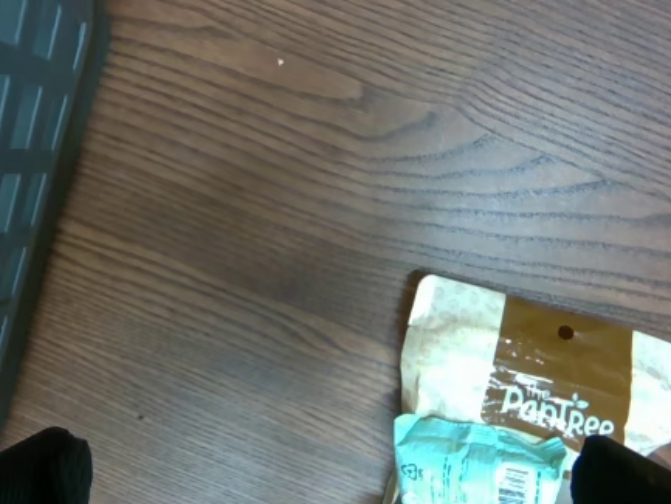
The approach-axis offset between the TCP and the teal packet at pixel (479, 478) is 101 mm.
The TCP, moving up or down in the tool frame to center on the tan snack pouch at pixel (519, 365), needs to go 72 mm down.
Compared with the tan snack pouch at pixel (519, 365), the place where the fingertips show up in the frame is lower.
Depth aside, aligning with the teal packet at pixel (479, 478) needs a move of 74 mm right and 115 mm down.
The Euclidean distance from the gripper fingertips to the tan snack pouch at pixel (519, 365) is 176 mm.
